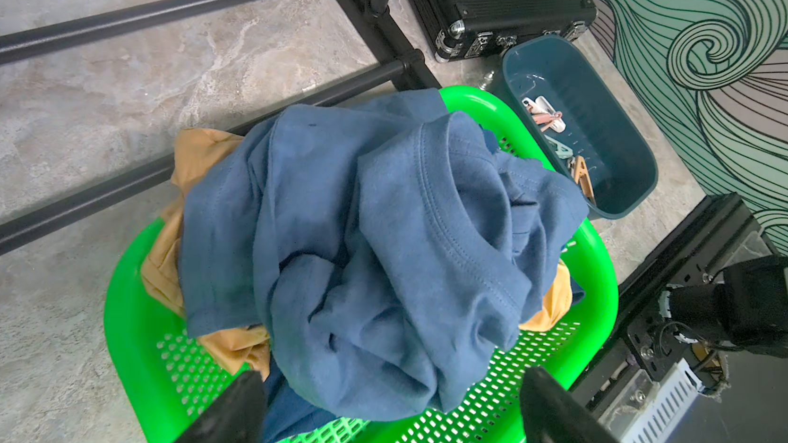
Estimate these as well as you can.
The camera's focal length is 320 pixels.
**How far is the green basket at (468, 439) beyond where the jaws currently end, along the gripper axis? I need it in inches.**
Roughly 3.2 inches.

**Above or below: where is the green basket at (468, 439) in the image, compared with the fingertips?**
In the image, the green basket at (468, 439) is below the fingertips.

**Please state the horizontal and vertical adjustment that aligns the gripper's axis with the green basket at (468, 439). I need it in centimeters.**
In the gripper's own frame, pointing the fingers straight at the green basket at (468, 439) calls for a shift of 6.1 centimeters right and 18.4 centimeters down.

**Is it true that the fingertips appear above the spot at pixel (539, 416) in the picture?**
Yes.

